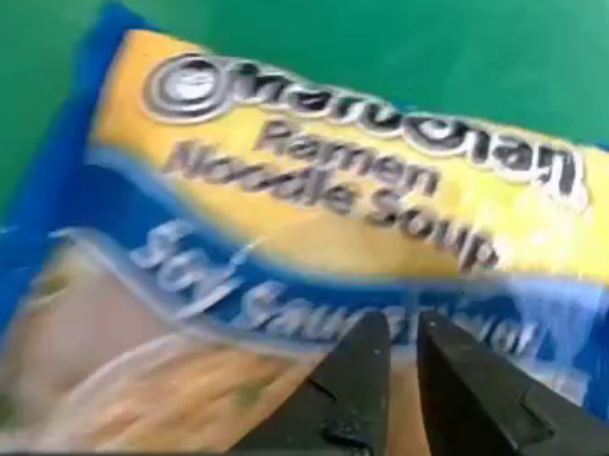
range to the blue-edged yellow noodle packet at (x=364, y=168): 123 mm
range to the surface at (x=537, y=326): 118 mm
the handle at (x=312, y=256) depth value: No handle visible
